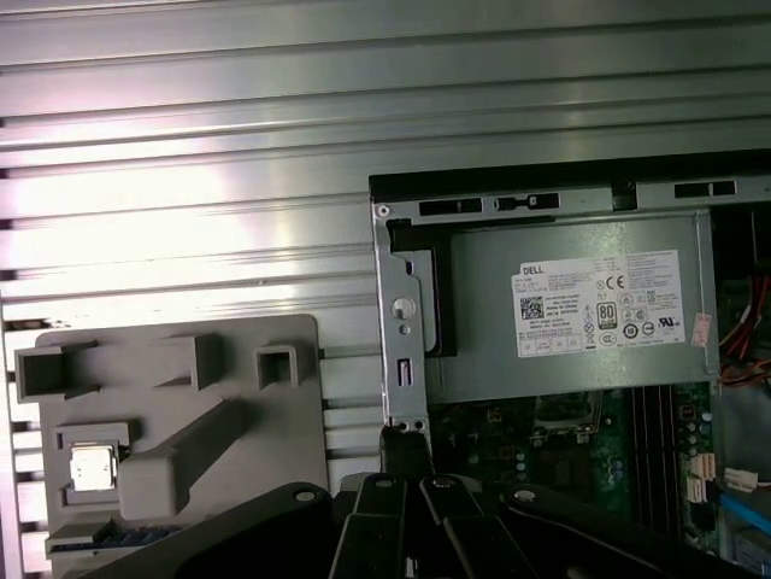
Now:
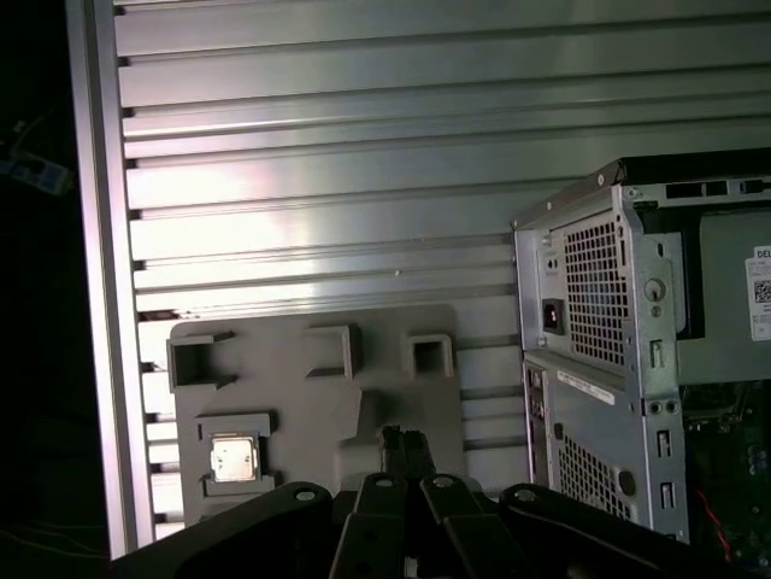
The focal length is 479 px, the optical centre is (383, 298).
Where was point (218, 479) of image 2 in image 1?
[78, 488]
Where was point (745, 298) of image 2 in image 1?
[511, 315]
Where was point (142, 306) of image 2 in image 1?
[11, 316]
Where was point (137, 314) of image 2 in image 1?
[5, 323]
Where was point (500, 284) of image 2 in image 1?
[368, 293]
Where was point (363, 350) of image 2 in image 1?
[224, 359]
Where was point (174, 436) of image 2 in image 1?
[39, 444]
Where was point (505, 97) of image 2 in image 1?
[367, 107]
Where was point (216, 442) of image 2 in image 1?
[75, 451]
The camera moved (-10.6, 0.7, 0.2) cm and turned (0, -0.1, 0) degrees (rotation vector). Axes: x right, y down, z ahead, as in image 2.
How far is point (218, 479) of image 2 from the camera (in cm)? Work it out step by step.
Match in image 1: (78, 488)
Lens distortion: small
Corrected for the turn = (78, 488) rotated by (0, 0.1, 0) degrees = (79, 488)
Parallax in x = 79 - 218 = -139 px
Pixels from centre = 79 - 383 = -304 px
Depth = (focal length × move right - pixels from centre × move ahead) / parallax = (479 × (-10.6) - (-304) × 0.2) / (-139) = (-5077.4 - (-60.8)) / (-139) = -5016.6 / (-139) = 36.1 cm
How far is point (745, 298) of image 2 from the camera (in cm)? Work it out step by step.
Match in image 1: (511, 315)
Lens distortion: small
Corrected for the turn = (511, 315) rotated by (0, 0.1, 0) degrees = (512, 315)
Parallax in x = 512 - 745 = -233 px
Pixels from centre = 512 - 383 = 129 px
Depth = (focal length × move right - pixels from centre × move ahead) / parallax = (479 × (-10.6) - 129 × 0.2) / (-233) = (-5077.4 - 25.8) / (-233) = -5103.2 / (-233) = 21.9 cm
